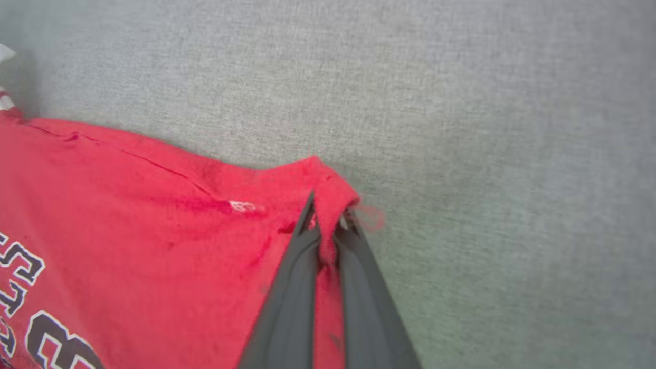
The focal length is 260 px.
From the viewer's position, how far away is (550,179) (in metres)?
0.122

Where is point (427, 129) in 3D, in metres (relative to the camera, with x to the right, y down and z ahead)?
(0.051, -0.029, 0.133)

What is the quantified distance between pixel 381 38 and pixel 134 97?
6.59 inches

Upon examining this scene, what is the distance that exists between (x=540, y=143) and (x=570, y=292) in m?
0.071

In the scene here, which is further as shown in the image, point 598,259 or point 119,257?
point 119,257

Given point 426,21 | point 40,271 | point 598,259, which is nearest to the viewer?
point 598,259

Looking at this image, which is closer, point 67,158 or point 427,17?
point 427,17

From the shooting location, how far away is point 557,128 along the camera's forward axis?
0.407 ft

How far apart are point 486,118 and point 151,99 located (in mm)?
203

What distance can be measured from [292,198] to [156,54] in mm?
147

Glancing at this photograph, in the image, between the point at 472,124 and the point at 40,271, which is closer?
the point at 472,124

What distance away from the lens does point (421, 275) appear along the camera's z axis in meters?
0.126

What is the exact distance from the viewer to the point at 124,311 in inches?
5.81

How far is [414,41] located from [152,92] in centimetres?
16.9

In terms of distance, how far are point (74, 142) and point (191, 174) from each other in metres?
0.106

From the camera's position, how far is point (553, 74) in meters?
0.128

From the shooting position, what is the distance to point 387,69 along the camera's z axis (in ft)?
0.465

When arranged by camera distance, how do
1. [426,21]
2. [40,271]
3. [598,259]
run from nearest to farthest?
[598,259] < [426,21] < [40,271]

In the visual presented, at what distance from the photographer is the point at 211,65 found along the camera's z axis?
0.162m

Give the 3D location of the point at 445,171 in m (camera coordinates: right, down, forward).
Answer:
(0.059, -0.006, 0.129)

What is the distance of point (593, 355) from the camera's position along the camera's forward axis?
0.111m

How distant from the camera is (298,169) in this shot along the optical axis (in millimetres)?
137

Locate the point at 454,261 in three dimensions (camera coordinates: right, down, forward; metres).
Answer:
(0.060, 0.037, 0.124)
